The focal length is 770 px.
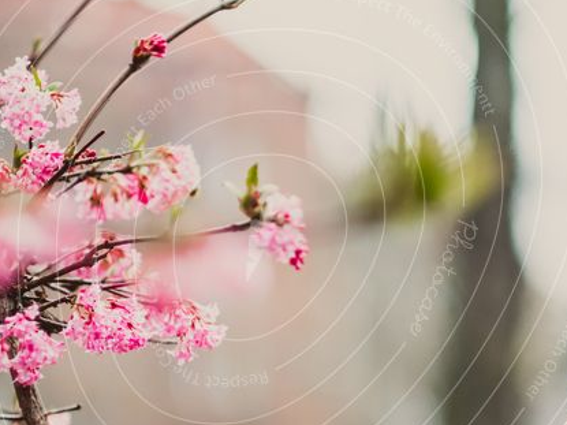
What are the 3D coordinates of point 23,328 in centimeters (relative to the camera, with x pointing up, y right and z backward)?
(-10, -22, -65)

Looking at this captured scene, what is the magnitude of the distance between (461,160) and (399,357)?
25 cm

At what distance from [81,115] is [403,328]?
45 centimetres

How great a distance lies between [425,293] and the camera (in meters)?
0.96

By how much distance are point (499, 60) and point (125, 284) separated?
56 centimetres

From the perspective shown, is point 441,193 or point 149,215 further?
point 441,193

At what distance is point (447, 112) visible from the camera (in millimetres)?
944

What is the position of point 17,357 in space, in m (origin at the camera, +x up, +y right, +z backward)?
(-0.12, -0.23, -0.65)

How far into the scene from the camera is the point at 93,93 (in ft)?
2.66

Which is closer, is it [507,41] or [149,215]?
[149,215]

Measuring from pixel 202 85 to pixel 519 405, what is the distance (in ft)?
1.87

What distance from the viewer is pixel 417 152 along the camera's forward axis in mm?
914

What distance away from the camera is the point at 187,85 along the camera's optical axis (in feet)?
2.95

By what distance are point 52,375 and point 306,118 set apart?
1.41 feet

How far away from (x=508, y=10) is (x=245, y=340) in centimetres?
52

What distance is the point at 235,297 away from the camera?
34.1 inches

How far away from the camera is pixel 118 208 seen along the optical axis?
689 mm

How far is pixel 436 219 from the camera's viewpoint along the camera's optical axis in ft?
3.08

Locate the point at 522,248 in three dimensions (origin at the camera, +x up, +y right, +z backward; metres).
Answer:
(-0.05, 0.30, -0.98)

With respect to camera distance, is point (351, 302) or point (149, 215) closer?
point (149, 215)

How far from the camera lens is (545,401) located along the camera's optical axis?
3.17 feet
